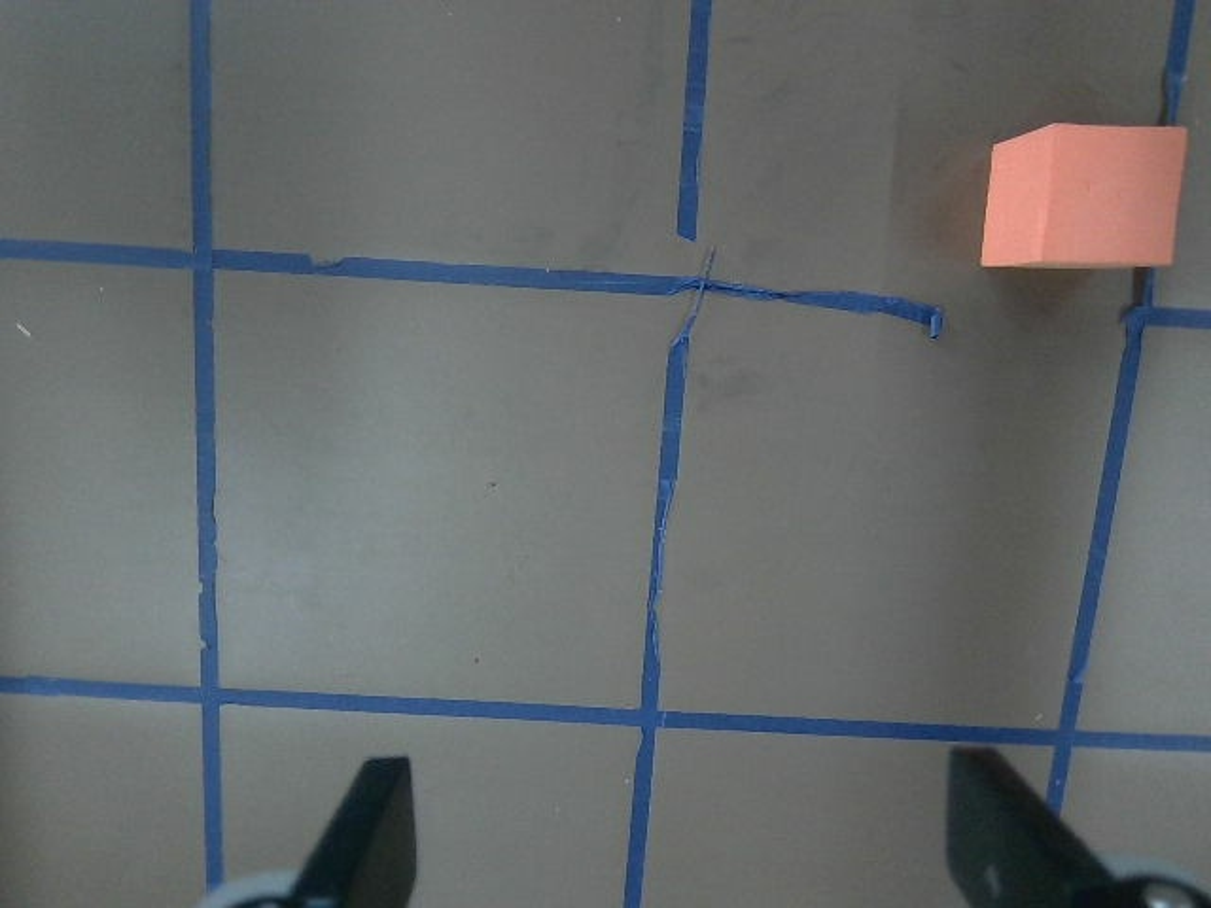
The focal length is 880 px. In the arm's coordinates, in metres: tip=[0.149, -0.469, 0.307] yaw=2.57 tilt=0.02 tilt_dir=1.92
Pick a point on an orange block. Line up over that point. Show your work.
Orange block: at (1083, 197)
Where the gripper would land: (625, 497)
Error right in the picture ≈ 0.201 m
Error up in the picture ≈ 0.140 m
Picture right, in the arm's axes = (cos(yaw), sin(yaw)) = (cos(2.57), sin(2.57)) = (-0.841, 0.541)
Picture up, in the arm's axes = (-sin(yaw), cos(yaw)) = (-0.541, -0.841)
Move = error right × picture right + error up × picture up = 0.201 × (-0.841, 0.541) + 0.140 × (-0.541, -0.841) = (-0.245, -0.009) m
Target = tip + move = (0.149, -0.469) + (-0.245, -0.009) = (-0.096, -0.478) m
Length of the move = √((-0.245)² + (-0.009)²) = 0.245 m
Lined up before the move (within 0.02 m)? 0.245 ≥ 0.02, so no
